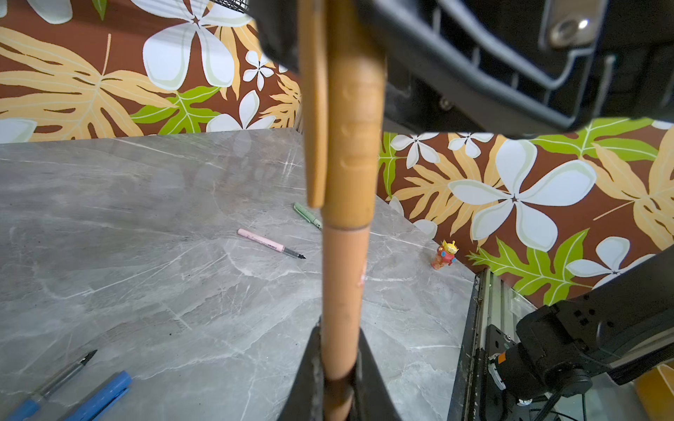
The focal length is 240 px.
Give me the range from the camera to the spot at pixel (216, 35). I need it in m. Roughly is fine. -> ~0.49m
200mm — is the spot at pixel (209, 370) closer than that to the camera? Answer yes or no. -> no
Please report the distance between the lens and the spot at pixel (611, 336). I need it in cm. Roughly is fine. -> ~27cm
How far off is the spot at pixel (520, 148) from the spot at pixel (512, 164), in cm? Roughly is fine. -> ~3cm
